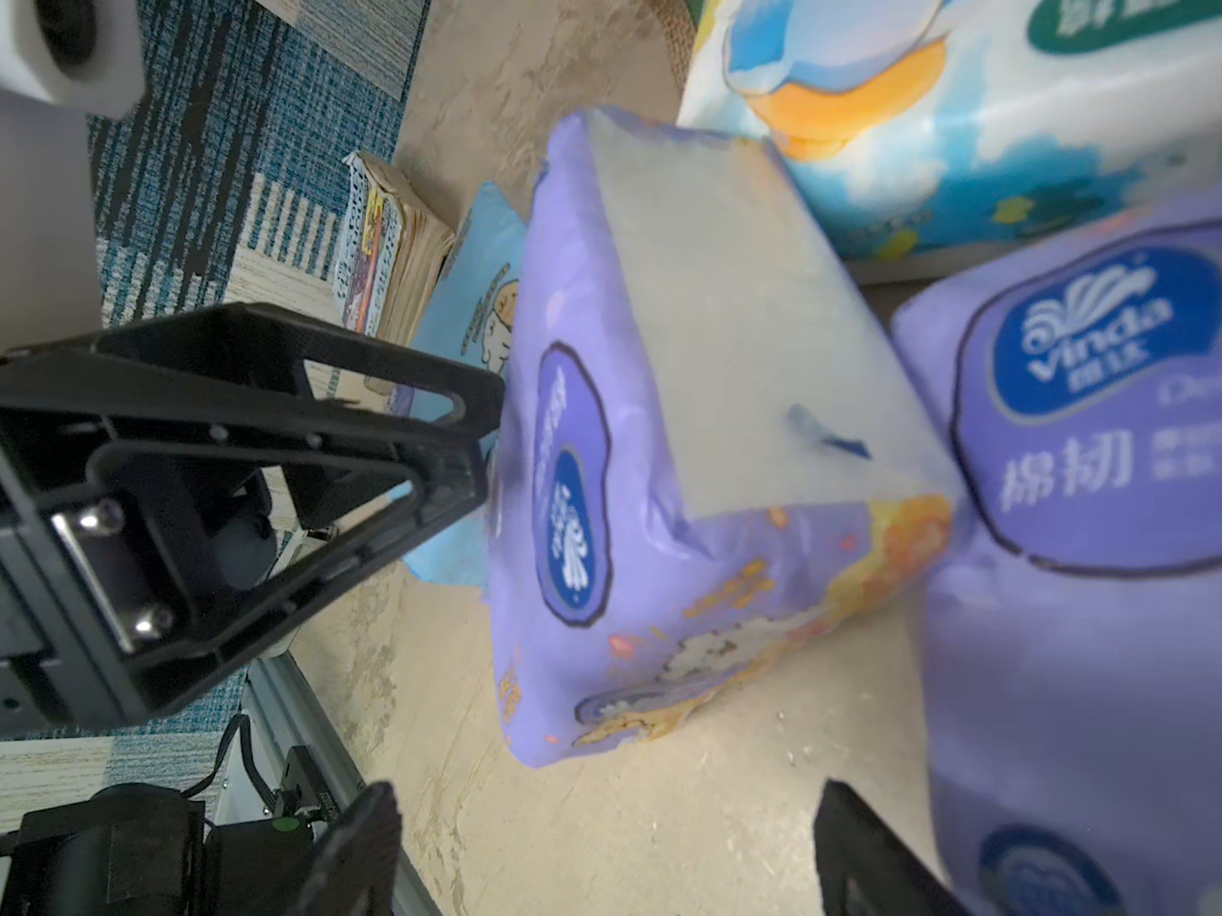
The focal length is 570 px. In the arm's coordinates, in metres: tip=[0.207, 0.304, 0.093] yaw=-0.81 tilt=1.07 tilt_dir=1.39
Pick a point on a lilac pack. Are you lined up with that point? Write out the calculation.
Lilac pack: pixel (1167, 372)
Where the gripper would land if lowered straight down: (682, 809)
Gap right in the image ≈ 0.079 m
Gap up in the image ≈ 0.055 m
Image right, in the arm's axes = (cos(yaw), sin(yaw)) = (cos(-0.81), sin(-0.81)) = (0.689, -0.724)
Image up, in the arm's axes = (-sin(yaw), cos(yaw)) = (0.724, 0.689)
Move = gap right × image right + gap up × image up = 0.079 × (0.689, -0.724) + 0.055 × (0.724, 0.689) = (0.094, -0.019) m
Target = tip + move = (0.207, 0.304) + (0.094, -0.019) = (0.301, 0.285) m
Distance to move = √(0.094² + (-0.019)²) = 0.096 m
Lined up (within 0.02 m)? 0.096 ≥ 0.02, so no
